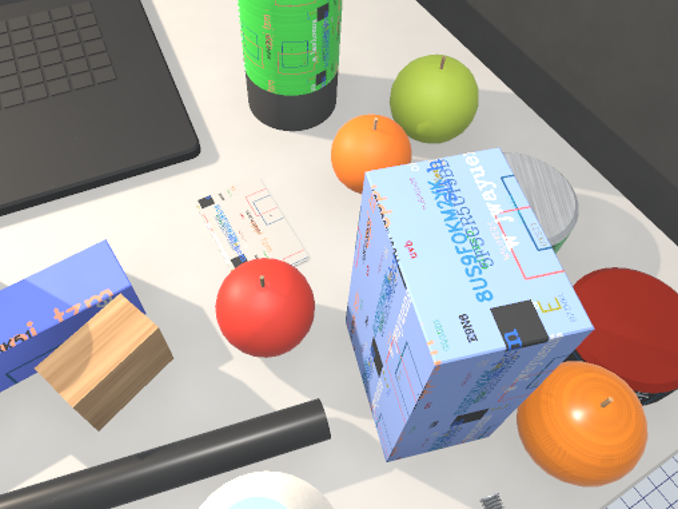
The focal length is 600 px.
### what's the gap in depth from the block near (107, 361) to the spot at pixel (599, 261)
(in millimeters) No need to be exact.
approx. 109 mm

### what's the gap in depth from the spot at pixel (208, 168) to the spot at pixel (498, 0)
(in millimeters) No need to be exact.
approx. 240 mm

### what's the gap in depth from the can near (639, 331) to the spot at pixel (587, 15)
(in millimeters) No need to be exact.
approx. 239 mm

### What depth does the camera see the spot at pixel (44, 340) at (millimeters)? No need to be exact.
approx. 359 mm

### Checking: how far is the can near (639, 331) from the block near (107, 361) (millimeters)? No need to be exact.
approx. 318 mm

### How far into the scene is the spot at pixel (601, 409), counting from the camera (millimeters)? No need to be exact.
approx. 323 mm

